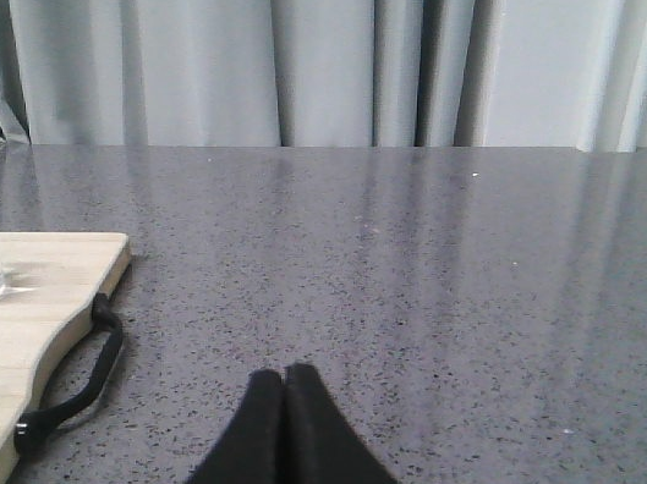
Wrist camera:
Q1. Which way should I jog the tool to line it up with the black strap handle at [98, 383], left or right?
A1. left

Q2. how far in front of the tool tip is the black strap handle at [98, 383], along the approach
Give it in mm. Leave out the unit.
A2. 128

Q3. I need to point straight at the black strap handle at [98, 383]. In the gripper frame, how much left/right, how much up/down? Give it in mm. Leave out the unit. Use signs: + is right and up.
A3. -82, -76

